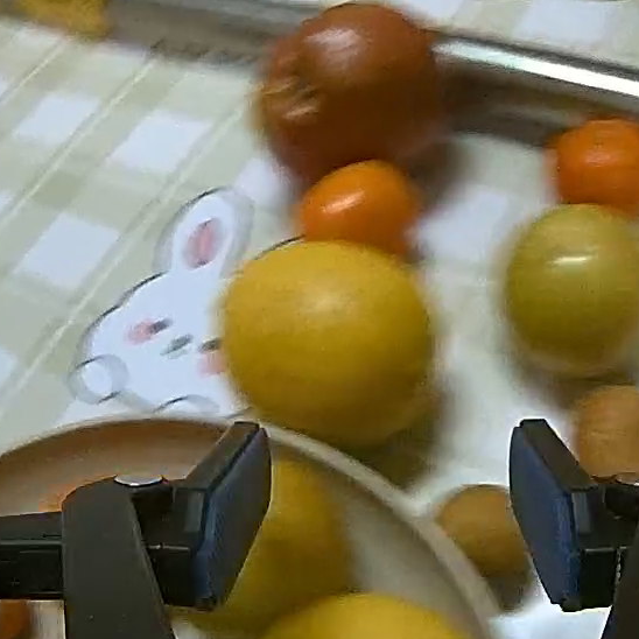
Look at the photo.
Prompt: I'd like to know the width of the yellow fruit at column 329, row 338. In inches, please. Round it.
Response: Looks like 2 inches.

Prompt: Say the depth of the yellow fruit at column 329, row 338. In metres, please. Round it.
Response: Around 0.21 metres.

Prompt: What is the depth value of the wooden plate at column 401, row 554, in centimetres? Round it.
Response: The depth is 20 centimetres.

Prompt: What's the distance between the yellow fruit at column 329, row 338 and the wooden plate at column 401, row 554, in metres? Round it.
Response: Roughly 0.06 metres in a straight line.

